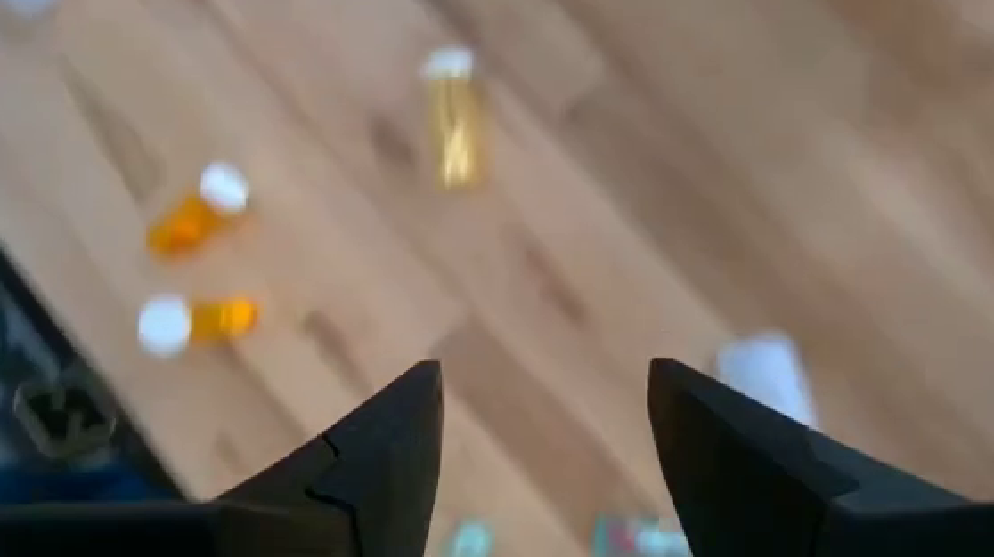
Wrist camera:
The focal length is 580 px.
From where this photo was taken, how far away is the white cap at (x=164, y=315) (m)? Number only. 0.288
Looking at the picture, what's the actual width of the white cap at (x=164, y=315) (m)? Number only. 0.026
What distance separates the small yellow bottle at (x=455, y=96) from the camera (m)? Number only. 0.298
